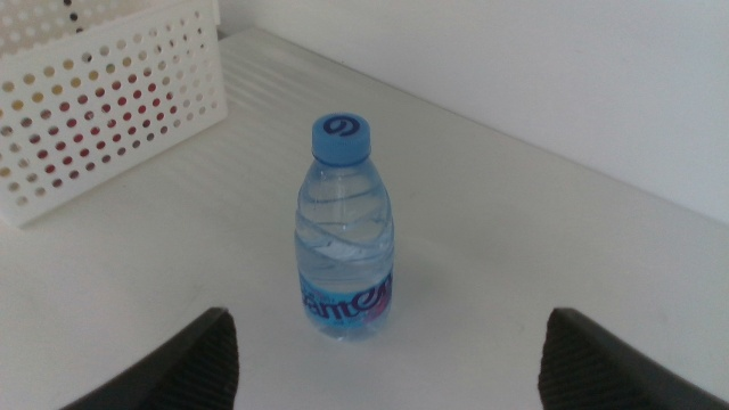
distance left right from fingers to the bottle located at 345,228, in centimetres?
1.8 centimetres to the left

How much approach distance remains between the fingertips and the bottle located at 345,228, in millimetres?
roughly 162 millimetres

